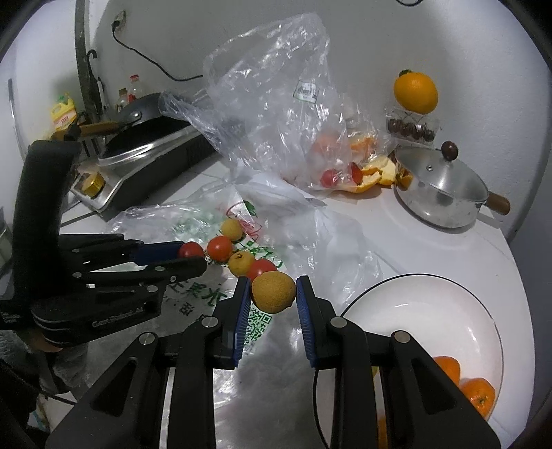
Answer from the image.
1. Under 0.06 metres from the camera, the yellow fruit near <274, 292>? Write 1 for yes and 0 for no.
0
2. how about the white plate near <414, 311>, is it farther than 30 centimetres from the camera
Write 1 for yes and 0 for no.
0
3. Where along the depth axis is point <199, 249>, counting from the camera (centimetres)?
18 centimetres
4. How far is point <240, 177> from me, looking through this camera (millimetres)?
233 millimetres
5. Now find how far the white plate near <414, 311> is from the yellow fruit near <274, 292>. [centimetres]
14 centimetres
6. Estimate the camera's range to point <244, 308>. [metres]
0.09 metres
